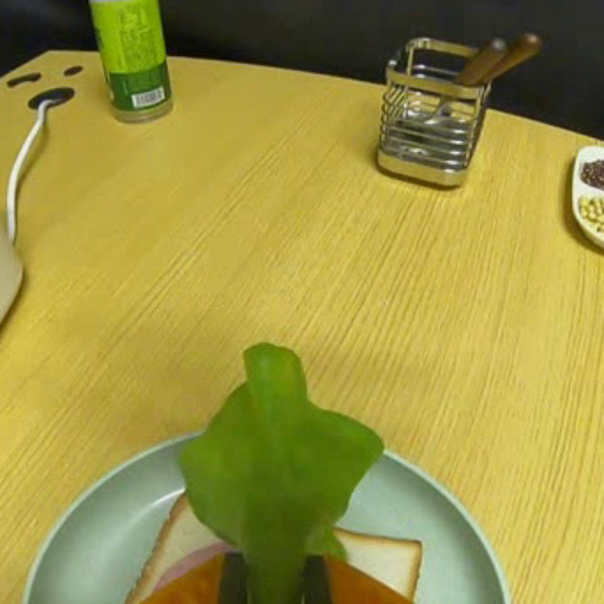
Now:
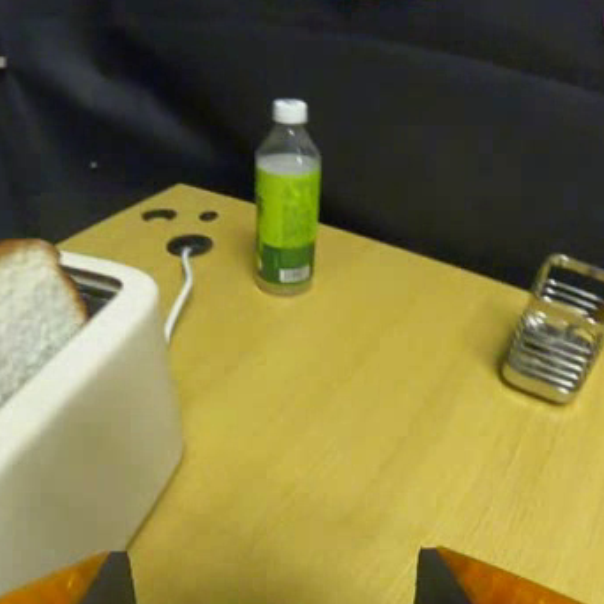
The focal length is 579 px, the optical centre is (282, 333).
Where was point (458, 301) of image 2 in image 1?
[328, 104]
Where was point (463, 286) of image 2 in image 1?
[334, 91]
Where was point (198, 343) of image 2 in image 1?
[50, 179]
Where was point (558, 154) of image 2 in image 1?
out of view
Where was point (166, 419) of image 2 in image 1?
out of view
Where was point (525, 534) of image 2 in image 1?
[412, 325]
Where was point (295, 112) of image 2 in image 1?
out of view
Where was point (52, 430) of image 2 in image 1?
out of view
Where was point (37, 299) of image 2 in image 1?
out of view
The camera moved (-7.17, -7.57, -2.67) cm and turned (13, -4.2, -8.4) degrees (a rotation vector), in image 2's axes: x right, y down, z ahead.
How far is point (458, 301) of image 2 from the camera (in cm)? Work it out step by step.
Same point in image 1: (328, 104)
Lens distortion: too large to triangulate
Depth ~ 60.5 cm
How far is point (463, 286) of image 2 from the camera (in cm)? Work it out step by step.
Same point in image 1: (334, 91)
Lens distortion: too large to triangulate
Depth ~ 63.1 cm
